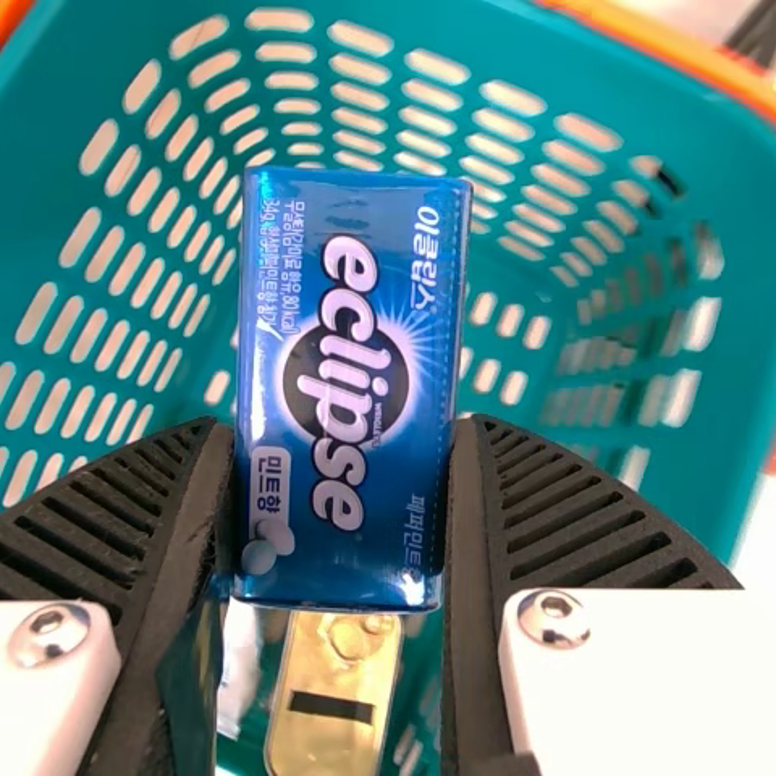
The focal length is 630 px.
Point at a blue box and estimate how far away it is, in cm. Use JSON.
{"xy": [354, 257], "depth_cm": 10.7}
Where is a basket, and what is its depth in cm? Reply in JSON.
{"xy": [52, 275], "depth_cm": 23.7}
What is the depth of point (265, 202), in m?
0.11
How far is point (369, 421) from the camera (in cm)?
11.0
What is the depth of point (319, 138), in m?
0.34
